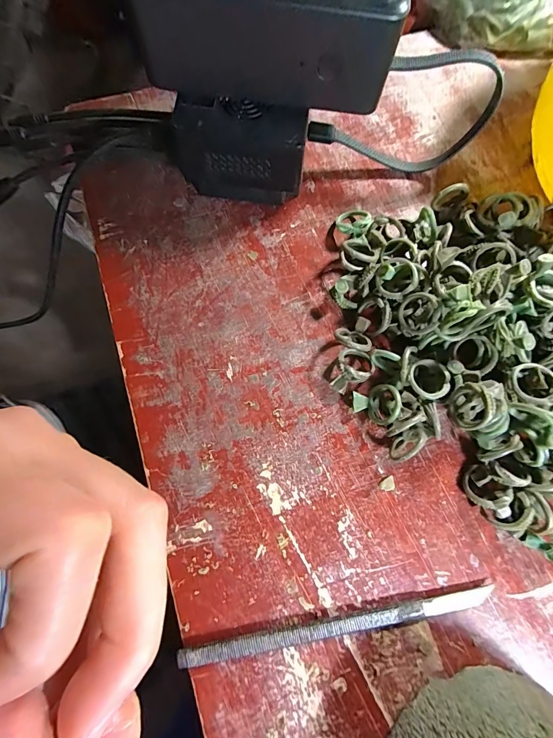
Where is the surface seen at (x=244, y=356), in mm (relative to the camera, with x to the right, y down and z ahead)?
(-20, -7, 209)

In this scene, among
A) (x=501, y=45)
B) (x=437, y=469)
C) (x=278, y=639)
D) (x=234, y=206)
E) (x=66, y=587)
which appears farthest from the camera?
(x=501, y=45)

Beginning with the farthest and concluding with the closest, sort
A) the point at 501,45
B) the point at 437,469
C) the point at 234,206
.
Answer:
the point at 501,45 → the point at 234,206 → the point at 437,469

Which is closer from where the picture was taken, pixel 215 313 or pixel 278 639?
pixel 278 639

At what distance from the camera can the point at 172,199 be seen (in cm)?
23.4

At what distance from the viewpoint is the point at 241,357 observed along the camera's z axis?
0.687 ft

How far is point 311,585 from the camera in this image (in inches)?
7.18

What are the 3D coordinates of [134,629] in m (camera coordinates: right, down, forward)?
(-0.033, 0.060, 0.078)

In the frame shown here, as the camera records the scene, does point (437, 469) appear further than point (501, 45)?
No

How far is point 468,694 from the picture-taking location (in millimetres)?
160

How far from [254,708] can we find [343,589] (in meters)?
0.070

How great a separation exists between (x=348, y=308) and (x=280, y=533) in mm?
140

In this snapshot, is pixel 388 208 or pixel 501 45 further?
pixel 501 45

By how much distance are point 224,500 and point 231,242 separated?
0.535 feet

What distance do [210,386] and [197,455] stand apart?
41 millimetres

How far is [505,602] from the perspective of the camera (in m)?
0.184

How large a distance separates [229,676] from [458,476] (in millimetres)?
162

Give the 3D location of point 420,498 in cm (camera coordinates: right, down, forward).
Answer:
(8.3, 7.5, 19.5)

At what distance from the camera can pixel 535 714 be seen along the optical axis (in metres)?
0.150

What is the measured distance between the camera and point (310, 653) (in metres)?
0.175

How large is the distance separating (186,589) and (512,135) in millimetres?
380

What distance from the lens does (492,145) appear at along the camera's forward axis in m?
0.253

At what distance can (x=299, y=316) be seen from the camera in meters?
0.217
